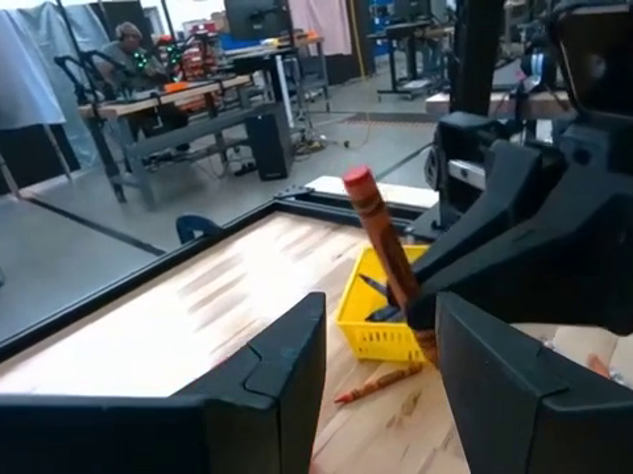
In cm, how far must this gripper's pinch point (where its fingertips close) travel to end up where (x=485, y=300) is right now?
5.0

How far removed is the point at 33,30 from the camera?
4.279 metres

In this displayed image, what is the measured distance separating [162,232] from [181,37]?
1.964 m

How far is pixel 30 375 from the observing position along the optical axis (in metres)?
0.514

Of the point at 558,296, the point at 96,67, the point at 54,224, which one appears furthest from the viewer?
the point at 54,224

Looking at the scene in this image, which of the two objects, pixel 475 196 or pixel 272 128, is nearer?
pixel 475 196

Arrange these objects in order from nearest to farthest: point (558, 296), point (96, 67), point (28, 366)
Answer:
point (558, 296) < point (28, 366) < point (96, 67)

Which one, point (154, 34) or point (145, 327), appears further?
point (154, 34)

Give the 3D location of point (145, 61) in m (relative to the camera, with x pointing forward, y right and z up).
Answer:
(3.545, -1.371, 1.421)

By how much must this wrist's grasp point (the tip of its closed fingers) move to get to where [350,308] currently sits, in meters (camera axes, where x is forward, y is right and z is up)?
(0.344, 0.018, -0.056)

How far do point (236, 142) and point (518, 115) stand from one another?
3266 mm

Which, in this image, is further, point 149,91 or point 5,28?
point 5,28

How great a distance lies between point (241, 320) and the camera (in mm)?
539

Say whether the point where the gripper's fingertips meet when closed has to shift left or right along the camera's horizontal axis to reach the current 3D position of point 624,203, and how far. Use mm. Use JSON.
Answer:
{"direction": "right", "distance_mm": 76}

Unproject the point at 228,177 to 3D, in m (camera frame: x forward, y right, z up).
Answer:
(4.235, -0.844, 0.583)

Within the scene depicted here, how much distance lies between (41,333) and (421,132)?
4.530 metres

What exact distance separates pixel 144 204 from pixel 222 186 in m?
0.688

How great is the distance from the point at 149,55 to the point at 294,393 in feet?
13.283

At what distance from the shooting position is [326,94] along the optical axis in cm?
580.1

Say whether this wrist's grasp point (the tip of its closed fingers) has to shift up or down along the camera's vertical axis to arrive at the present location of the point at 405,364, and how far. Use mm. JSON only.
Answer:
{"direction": "down", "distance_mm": 107}

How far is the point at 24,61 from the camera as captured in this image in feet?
13.666

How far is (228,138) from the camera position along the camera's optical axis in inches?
179.97

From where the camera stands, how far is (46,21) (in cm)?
429.7

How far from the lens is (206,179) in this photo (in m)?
4.247

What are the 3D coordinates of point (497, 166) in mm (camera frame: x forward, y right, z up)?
(169, 74, 29)

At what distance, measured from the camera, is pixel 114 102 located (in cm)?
344.1

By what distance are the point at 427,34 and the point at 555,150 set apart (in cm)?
601.0
